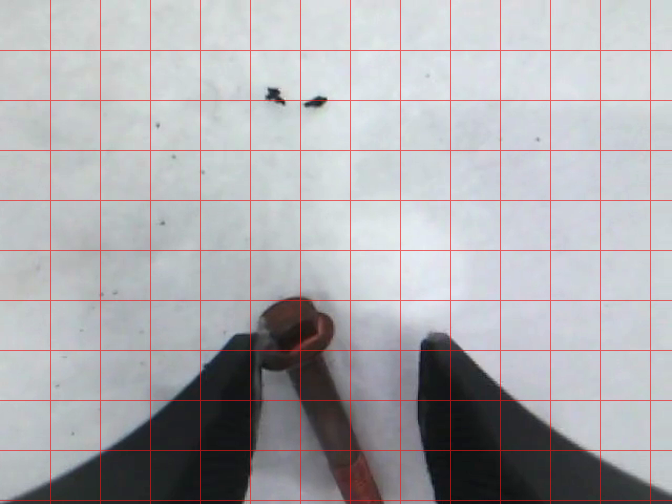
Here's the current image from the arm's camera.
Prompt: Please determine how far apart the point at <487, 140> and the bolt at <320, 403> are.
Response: approx. 3.2 in

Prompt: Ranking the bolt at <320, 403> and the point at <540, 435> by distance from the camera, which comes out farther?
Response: the bolt at <320, 403>

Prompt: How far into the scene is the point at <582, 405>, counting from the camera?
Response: approx. 6.0 in

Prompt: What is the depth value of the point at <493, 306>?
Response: approx. 5.5 in

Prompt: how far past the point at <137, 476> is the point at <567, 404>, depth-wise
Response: approx. 3.5 in

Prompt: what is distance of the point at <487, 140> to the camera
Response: approx. 4.9 in

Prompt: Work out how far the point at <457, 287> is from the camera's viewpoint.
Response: approx. 5.4 in

